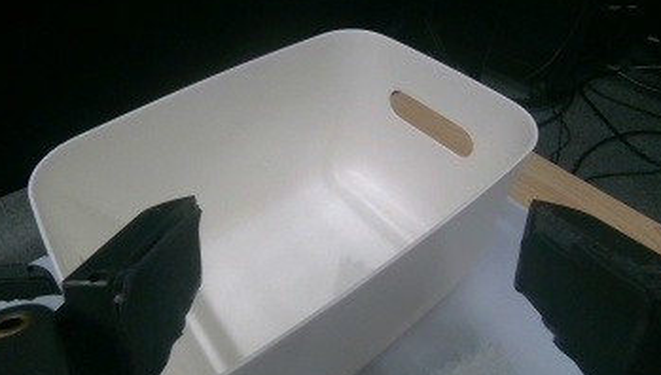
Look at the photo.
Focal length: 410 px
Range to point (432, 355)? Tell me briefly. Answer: Seen from the camera, point (432, 355) lies at a depth of 29.5 centimetres.
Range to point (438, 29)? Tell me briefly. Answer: Seen from the camera, point (438, 29) lies at a depth of 145.1 centimetres.
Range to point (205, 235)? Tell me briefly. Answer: Seen from the camera, point (205, 235) lies at a depth of 35.2 centimetres.
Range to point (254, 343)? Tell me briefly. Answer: Seen from the camera, point (254, 343) lies at a depth of 30.0 centimetres.
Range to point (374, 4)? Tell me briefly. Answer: Seen from the camera, point (374, 4) lies at a depth of 142.8 centimetres.
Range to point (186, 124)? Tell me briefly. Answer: Seen from the camera, point (186, 124) lies at a depth of 28.5 centimetres.
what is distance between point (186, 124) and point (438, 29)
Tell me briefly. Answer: Point (186, 124) and point (438, 29) are 135.5 centimetres apart.
